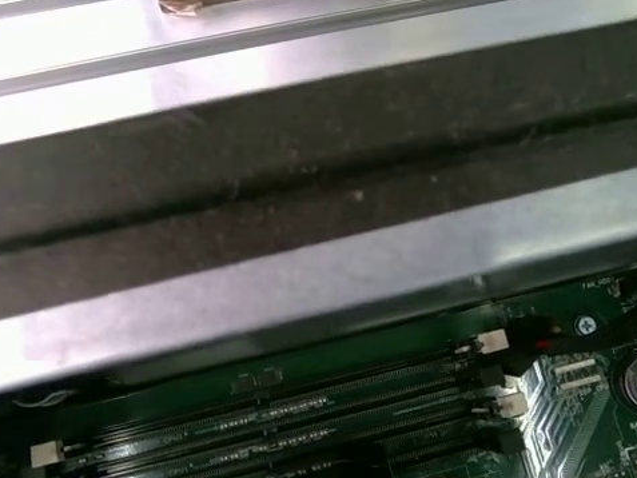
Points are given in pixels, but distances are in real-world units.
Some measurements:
how far away is point (200, 447) from point (493, 82)

16.5cm.

how far away is point (146, 347) from point (482, 473)

16.5cm.

how far away is point (167, 140) from point (278, 391)

15.1cm.

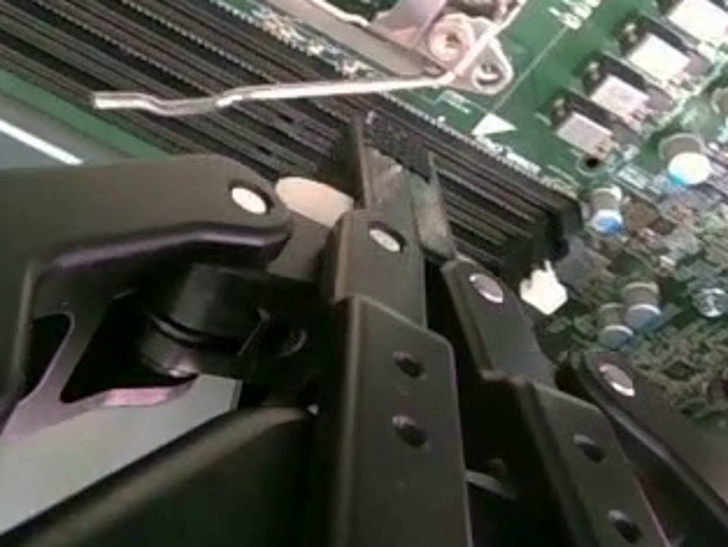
how far away is point (163, 331) from point (17, 178)

2.6cm.

how far away is point (450, 282) from point (103, 536)

7.0cm.

how far away is point (277, 522) from point (677, 487)

5.4cm.

